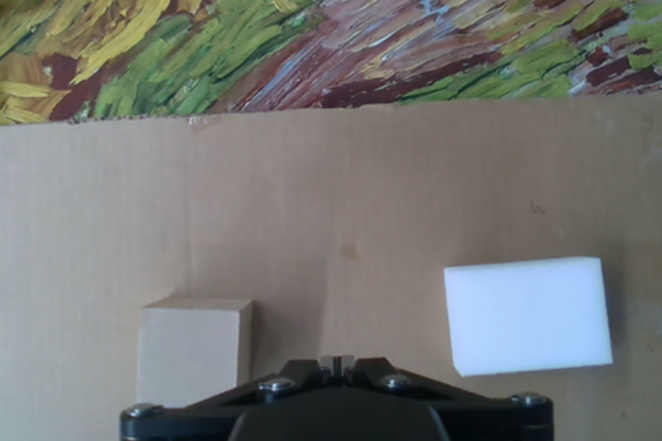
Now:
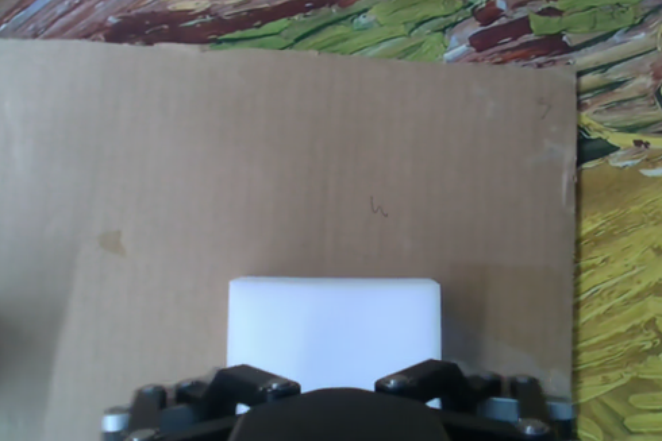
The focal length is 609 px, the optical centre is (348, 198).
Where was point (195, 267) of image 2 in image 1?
[410, 264]
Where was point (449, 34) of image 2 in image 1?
[571, 75]
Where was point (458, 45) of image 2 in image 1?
[578, 82]
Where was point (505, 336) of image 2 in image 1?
[638, 292]
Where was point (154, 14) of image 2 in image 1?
[355, 83]
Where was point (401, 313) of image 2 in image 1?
[576, 281]
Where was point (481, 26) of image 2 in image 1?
[594, 66]
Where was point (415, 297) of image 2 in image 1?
[582, 270]
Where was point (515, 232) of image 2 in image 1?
[637, 216]
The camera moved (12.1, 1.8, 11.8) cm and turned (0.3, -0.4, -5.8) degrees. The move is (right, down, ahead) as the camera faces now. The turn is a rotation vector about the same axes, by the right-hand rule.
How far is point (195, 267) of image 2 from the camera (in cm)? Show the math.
Match in image 1: (410, 264)
Lens distortion: small
With the camera's turn undone = (410, 264) rotated by (-0.3, 0.4, 5.8) degrees = (407, 273)
Disparity in x = 407 - 195 = 212 px
Pixels from centre = 407 - 348 = 59 px
Depth = (focal length · move right - pixels from centre · move ahead) / disparity = (609 · 12.1 - 59 · 11.8) / 212 = (7368.9 - 696.2) / 212 = 6672.7 / 212 = 31.5 cm
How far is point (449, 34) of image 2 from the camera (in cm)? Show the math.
Match in image 1: (571, 75)
Lens distortion: small
With the camera's turn undone = (571, 75) rotated by (-0.3, 0.4, 5.8) degrees = (587, 101)
Disparity in x = 587 - 449 = 138 px
Pixels from centre = 587 - 348 = 239 px
Depth = (focal length · move right - pixels from centre · move ahead) / disparity = (609 · 12.1 - 239 · 11.8) / 138 = (7368.9 - 2820.2) / 138 = 4548.7 / 138 = 33.0 cm
